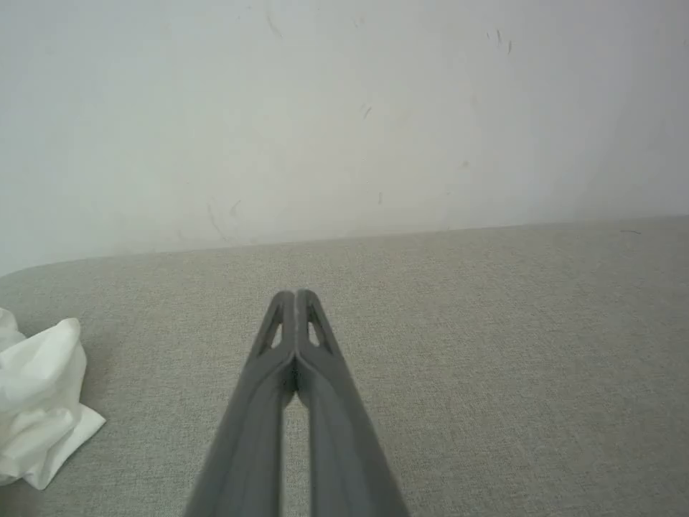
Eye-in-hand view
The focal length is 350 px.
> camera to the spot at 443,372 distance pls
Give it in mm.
259 millimetres
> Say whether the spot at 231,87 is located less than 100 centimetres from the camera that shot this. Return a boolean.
True
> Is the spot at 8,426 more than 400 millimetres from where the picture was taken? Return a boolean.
False
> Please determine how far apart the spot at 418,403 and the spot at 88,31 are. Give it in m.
0.526 metres
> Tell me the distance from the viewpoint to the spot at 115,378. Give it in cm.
24.8 centimetres
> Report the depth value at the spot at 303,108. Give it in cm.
46.7 centimetres
